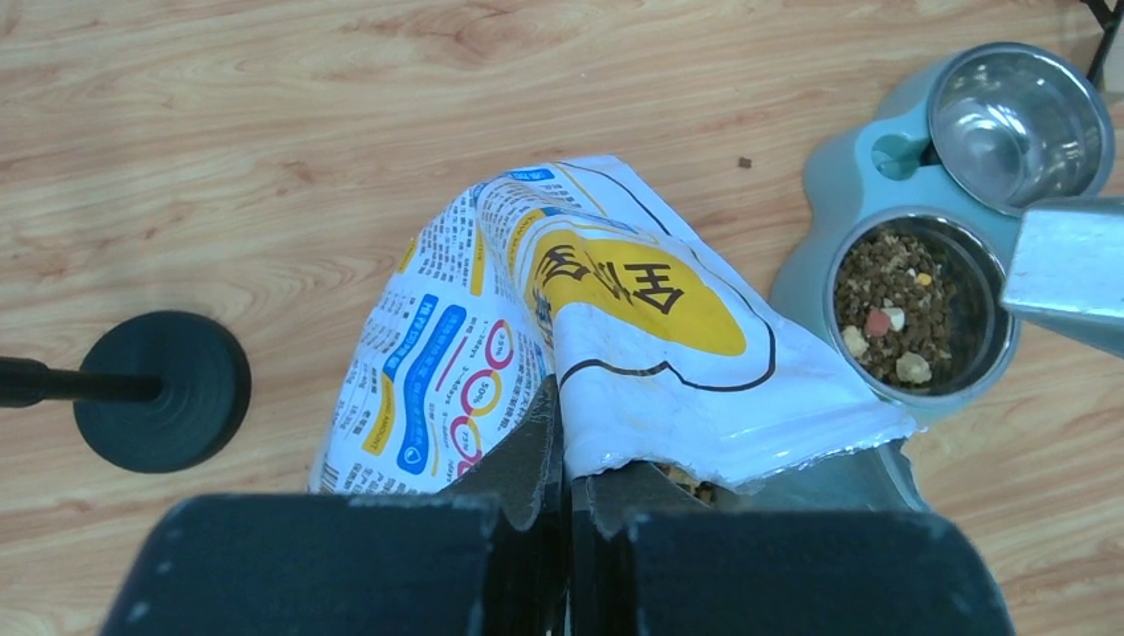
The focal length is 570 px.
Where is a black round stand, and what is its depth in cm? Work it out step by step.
Position in the image: (158, 390)
Edge pixels: (107, 332), (153, 472)
Apparent size = sqrt((153 - 107)^2 + (472 - 332)^2) = 147 px
Real size: about 9.9 cm
Depth = focal length * real size / apparent size = 570 * 9.9 / 147 = 38.4 cm
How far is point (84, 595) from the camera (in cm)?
36.9
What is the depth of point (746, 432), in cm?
12.6
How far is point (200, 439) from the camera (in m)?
0.374
